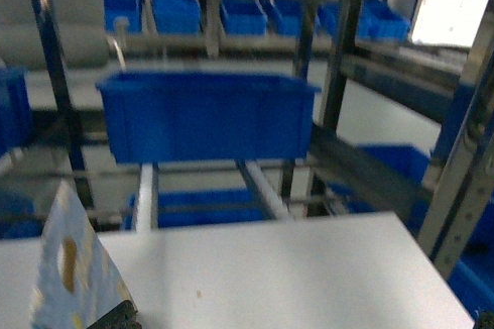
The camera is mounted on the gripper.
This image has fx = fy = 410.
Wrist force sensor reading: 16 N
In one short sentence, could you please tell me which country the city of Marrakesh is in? Marrakesh is in Morocco.
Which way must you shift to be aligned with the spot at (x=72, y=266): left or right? left
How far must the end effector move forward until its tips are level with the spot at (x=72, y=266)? 12.7 cm
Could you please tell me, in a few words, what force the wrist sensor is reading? 16 N
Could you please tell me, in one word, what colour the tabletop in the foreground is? White
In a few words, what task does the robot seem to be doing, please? Probably handling an object on a table
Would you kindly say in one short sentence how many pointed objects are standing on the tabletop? There is one pointed object on the tabletop.
